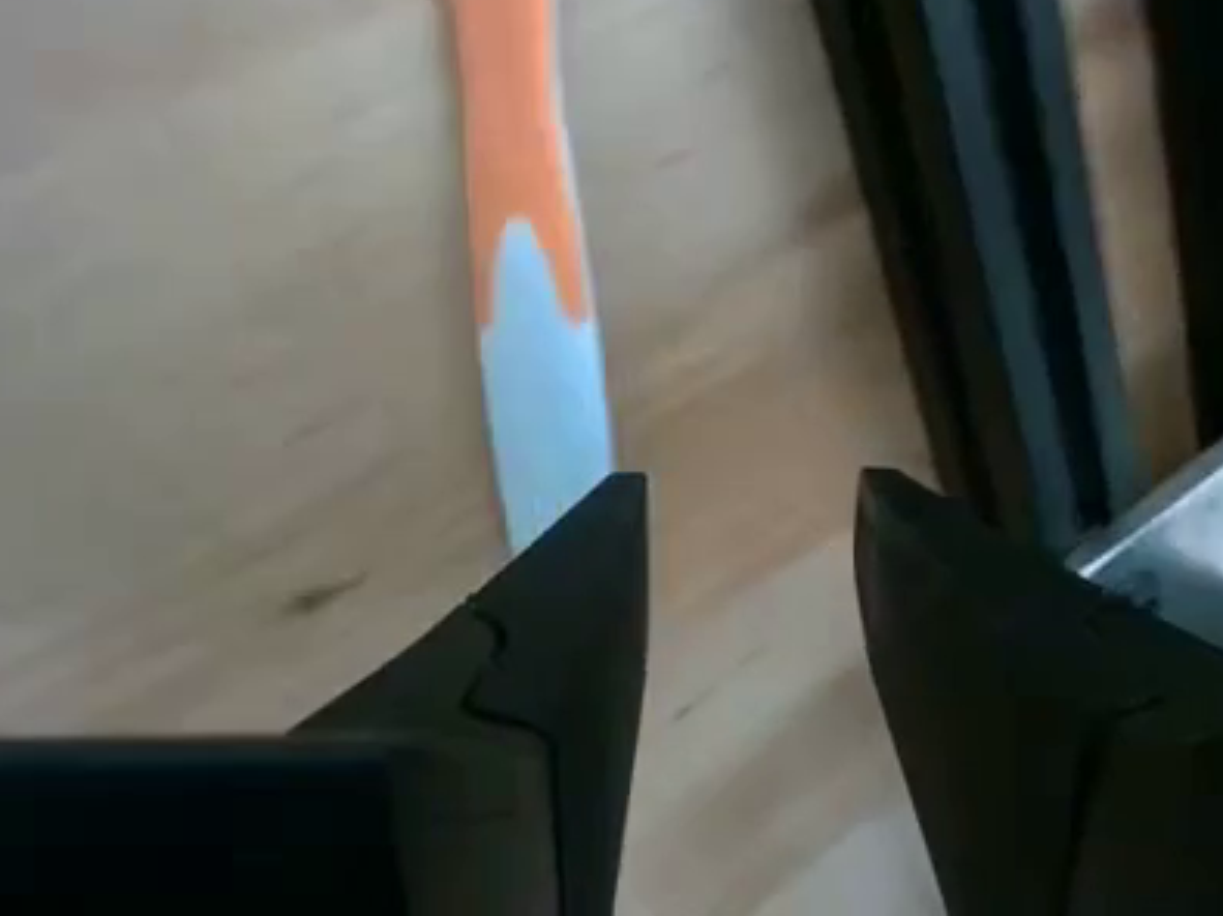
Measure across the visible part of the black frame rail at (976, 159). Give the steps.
True span ≈ 2.7 cm
Endpoints: (865, 189), (1078, 133)
Span in pixels = √((1078 − 865)² + (189 − 133)²) = 220 px
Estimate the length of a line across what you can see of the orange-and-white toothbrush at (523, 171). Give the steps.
True span ≈ 1.2 cm
Endpoints: (464, 178), (572, 166)
Span in pixels = √((572 − 464)² + (178 − 166)²) = 109 px
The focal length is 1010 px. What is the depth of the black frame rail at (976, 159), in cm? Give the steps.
Distance from the camera = focal length × true span / span in pixels = 1010 × 2.7 / 220 = 12.4 cm
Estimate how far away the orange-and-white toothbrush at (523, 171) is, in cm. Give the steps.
Distance from the camera = focal length × true span / span in pixels = 1010 × 1.2 / 109 = 11.1 cm
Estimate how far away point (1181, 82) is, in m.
0.151
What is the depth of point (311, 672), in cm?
11.9
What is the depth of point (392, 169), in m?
0.108
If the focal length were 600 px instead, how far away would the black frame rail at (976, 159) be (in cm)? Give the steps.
Distance from the camera = focal length × true span / span in pixels = 600 × 2.7 / 220 = 7.4 cm
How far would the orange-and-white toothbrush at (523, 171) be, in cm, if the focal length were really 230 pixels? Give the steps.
Distance from the camera = focal length × true span / span in pixels = 230 × 1.2 / 109 = 2.5 cm
